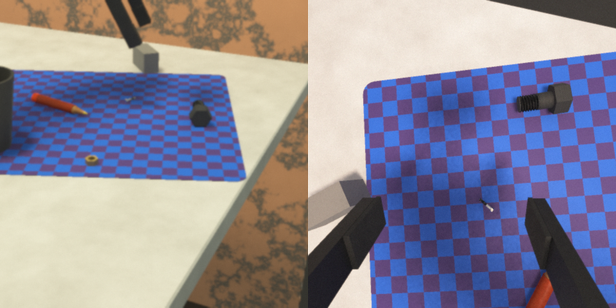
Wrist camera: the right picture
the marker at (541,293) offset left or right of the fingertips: Right: 69 mm
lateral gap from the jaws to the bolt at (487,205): Right: 23 mm
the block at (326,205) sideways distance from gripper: Left: 121 mm
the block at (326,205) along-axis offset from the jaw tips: 58 mm
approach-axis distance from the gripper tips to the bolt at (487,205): 71 mm
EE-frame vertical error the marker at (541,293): Down: 112 mm
